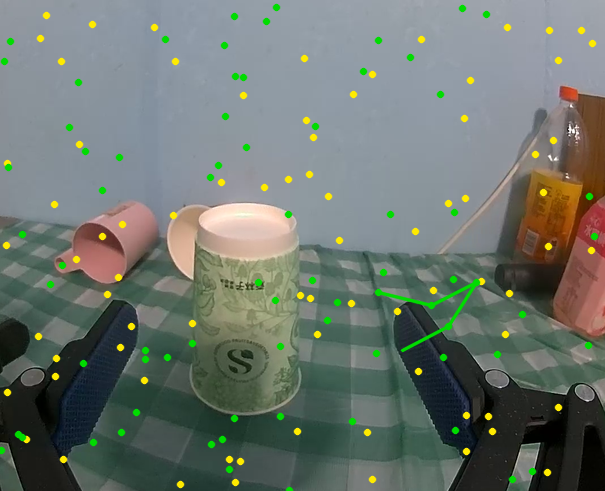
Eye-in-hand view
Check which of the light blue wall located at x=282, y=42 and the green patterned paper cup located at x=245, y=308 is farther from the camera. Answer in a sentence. The light blue wall is more distant.
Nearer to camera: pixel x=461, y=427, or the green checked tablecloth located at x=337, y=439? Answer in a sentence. It looks like pixel x=461, y=427 is nearer.
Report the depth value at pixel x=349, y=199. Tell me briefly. 45.9 cm or so.
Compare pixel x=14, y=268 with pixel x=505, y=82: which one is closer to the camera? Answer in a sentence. I'd say pixel x=14, y=268.
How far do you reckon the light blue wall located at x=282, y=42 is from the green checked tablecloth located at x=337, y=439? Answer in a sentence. They're about 41.0 cm apart.
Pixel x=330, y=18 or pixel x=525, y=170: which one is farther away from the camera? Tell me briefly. pixel x=525, y=170
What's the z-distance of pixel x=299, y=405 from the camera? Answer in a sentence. The depth is 23.9 cm.
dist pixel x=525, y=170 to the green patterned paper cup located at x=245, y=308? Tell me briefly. Around 46.9 cm.
